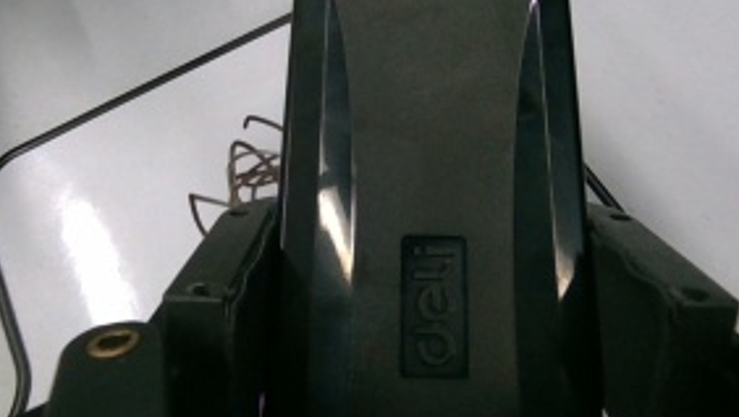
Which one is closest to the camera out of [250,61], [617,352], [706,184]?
[617,352]

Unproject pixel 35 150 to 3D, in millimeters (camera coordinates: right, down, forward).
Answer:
(-106, -18, 178)

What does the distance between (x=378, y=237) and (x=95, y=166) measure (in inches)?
5.11

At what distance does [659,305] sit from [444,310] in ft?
0.083

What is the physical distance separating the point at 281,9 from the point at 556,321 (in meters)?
0.155

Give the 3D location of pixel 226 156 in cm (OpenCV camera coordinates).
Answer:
(-4.3, -1.6, 17.1)

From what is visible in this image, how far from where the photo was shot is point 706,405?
6.3 cm

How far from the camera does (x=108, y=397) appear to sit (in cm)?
5.3

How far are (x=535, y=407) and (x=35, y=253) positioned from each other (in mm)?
151

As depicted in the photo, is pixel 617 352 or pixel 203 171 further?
pixel 203 171

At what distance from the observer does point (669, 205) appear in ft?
0.523

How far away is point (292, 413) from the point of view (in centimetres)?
7.3

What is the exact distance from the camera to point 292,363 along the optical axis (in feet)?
0.243

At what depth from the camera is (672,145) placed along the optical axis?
0.166 metres

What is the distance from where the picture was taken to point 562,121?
8.2 centimetres

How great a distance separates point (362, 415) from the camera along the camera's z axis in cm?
7.2

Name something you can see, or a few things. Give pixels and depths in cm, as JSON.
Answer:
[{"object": "eraser", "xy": [425, 208], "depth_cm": 7.9}, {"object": "scribble", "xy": [247, 169], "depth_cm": 16.9}]
